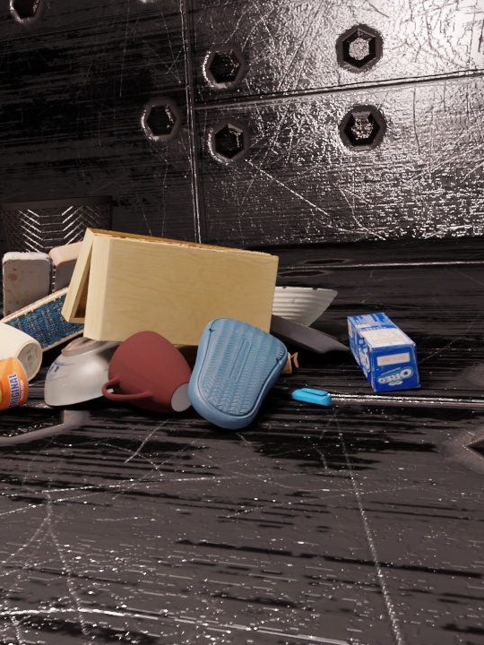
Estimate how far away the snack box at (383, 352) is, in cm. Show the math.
Opposite edges: (378, 312), (387, 391)
True span ≈ 10.2 cm
Span in pixels = √((387 − 378)² + (391 − 312)²) = 80 px
Focal length ≈ 820 px
Depth = focal length × true span / span in pixels = 820 × 10.2 / 80 = 104.5 cm
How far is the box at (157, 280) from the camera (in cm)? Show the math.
Opposite edges: (70, 282), (272, 310)
True span ≈ 26.0 cm
Span in pixels = √((272 − 70)² + (310 − 282)²) = 204 px
Depth = focal length × true span / span in pixels = 820 × 26.0 / 204 = 104.5 cm
